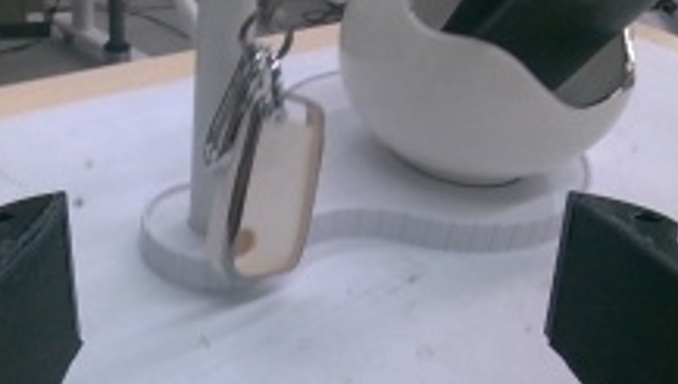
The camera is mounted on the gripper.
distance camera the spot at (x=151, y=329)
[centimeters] 23.8 cm
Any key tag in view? Yes
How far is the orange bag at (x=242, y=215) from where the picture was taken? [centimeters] Not in this picture
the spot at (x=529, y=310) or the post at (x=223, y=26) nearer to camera The post at (x=223, y=26)
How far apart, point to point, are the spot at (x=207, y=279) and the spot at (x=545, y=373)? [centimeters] 13.0 cm
